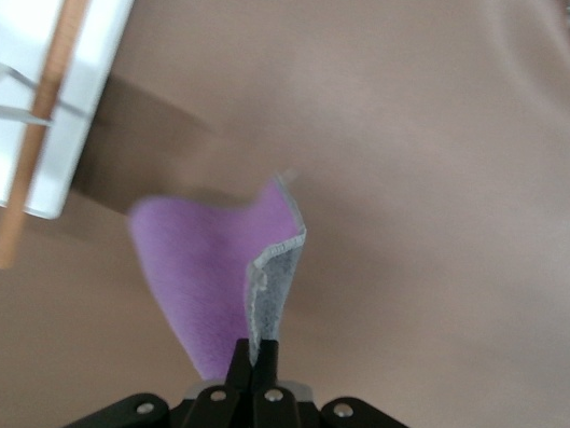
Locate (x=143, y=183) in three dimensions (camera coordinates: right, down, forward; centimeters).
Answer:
(-14.1, -3.0, 41.8)

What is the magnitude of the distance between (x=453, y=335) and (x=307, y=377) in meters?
0.257

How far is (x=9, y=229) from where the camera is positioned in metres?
0.298

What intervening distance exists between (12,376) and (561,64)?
74.6 cm

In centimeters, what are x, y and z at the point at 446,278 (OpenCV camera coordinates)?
(24.1, 9.6, 62.0)

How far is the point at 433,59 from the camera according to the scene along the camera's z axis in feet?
1.494

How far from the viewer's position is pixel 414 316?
637 millimetres

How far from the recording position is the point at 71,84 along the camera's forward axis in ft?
1.162

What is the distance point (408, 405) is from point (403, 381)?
76mm

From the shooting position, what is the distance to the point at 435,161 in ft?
1.695

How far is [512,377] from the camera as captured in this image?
32.05 inches

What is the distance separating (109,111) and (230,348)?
0.260m

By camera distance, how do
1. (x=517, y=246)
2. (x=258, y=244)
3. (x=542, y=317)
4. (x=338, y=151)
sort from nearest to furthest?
1. (x=258, y=244)
2. (x=338, y=151)
3. (x=517, y=246)
4. (x=542, y=317)

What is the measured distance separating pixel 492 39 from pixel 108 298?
51.6cm

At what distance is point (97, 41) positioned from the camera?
346mm

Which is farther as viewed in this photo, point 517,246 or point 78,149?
point 517,246

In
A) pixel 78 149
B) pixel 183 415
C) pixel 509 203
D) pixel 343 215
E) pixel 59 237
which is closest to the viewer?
pixel 183 415

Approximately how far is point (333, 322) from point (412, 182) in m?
0.223

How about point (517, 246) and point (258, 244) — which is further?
point (517, 246)

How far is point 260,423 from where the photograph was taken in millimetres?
104

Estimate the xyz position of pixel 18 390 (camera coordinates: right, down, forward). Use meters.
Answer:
(-0.311, 0.207, 0.479)

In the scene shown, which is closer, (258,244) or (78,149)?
(258,244)

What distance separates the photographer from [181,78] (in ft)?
1.263
